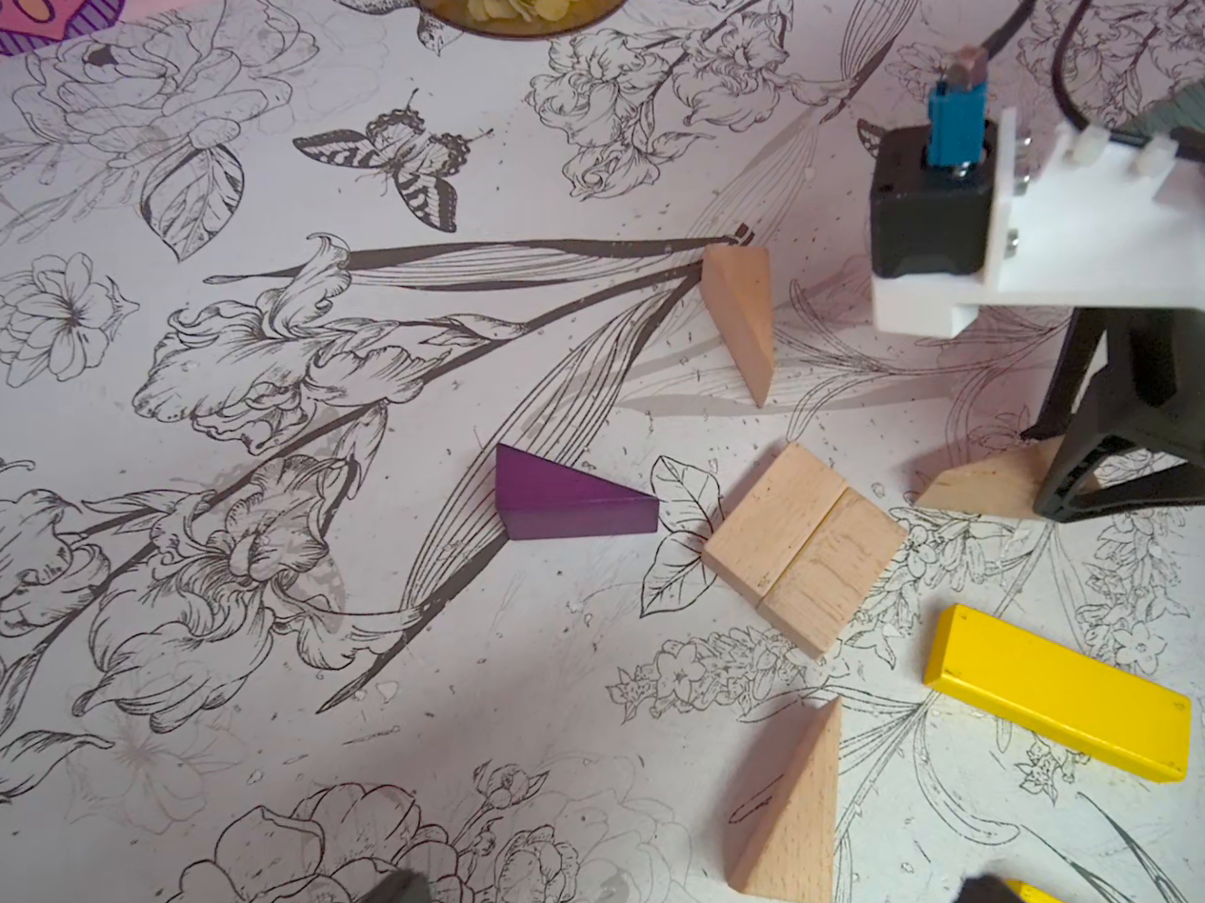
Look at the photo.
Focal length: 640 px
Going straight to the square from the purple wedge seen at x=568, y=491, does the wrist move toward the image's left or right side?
right

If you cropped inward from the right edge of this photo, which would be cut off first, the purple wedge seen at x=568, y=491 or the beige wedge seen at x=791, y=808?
the beige wedge

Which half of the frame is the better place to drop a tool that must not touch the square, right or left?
left

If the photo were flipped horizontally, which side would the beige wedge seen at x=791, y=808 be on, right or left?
left

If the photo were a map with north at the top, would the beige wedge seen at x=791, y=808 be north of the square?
no

